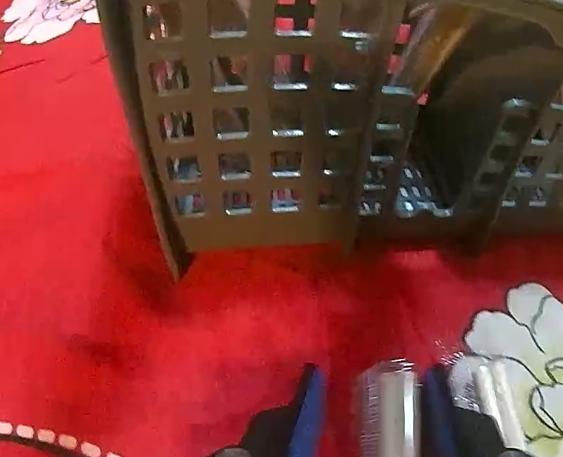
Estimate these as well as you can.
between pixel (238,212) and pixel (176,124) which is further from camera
pixel (238,212)
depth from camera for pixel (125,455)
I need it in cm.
10.0 cm
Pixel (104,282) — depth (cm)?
13.6 cm
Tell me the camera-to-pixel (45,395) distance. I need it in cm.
11.0 cm
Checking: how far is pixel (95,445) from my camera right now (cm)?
10.2 cm
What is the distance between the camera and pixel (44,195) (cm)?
16.3 cm
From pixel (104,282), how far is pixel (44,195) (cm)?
5.9 cm
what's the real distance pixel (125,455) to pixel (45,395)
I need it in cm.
3.3 cm
